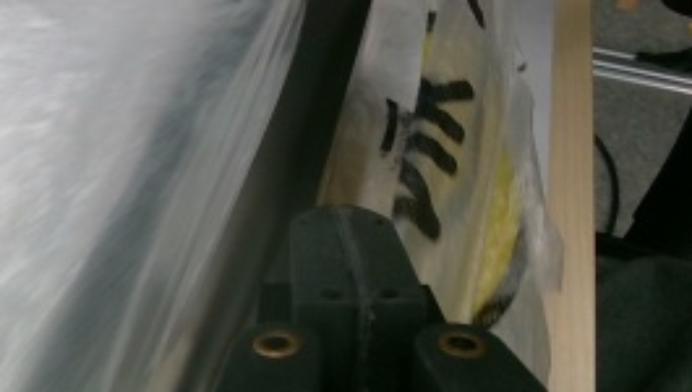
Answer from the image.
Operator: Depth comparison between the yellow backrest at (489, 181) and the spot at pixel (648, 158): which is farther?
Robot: There isn't a yellow backrest in this view.
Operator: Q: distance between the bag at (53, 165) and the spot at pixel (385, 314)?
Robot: Roughly 16.6 cm.
